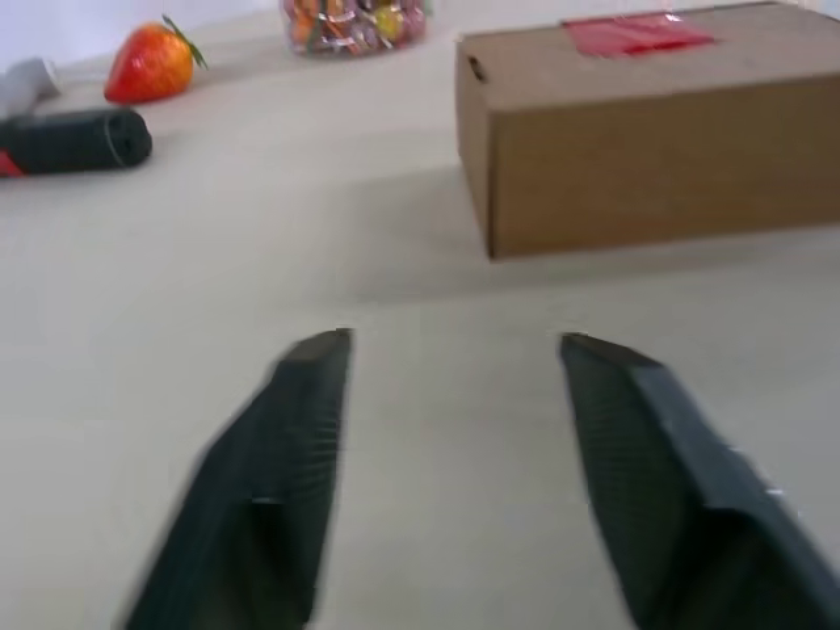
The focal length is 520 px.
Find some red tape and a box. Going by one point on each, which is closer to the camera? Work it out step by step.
Red tape: at (637, 34), depth: about 21.6 cm
Box: at (656, 146), depth: about 18.3 cm
Depths: 18.3 < 21.6
Closer: box
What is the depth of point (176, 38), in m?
0.42
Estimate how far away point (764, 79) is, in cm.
17.0
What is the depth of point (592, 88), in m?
0.18
